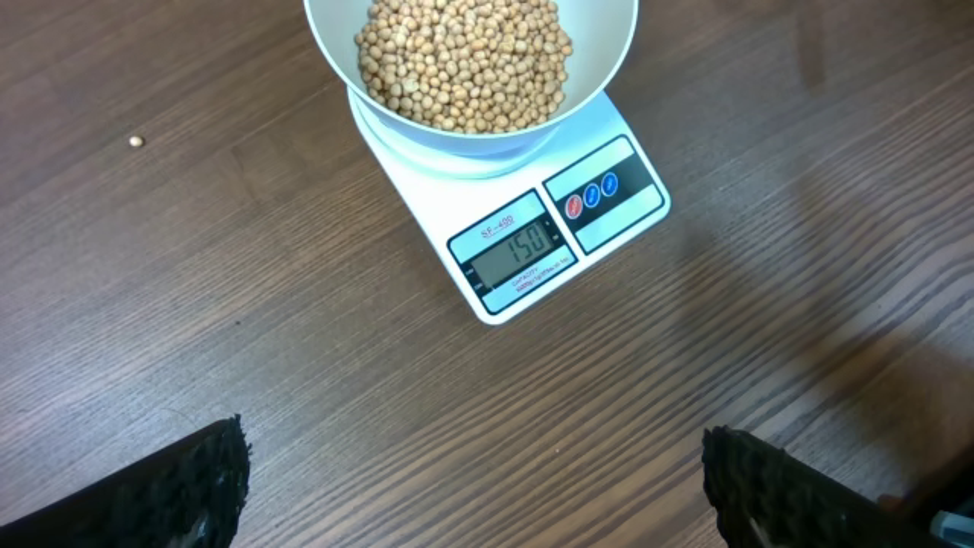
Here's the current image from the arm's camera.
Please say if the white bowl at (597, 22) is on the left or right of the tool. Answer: Right
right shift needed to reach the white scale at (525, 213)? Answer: Yes
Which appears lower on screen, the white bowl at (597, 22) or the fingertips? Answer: The fingertips
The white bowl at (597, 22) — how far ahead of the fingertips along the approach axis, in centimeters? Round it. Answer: Around 24 cm
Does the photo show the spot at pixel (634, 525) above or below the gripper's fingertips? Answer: Below
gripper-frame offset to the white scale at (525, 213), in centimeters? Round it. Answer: Right: 2 cm, then down: 3 cm, then forward: 23 cm
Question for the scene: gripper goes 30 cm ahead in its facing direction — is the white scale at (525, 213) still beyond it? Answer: No
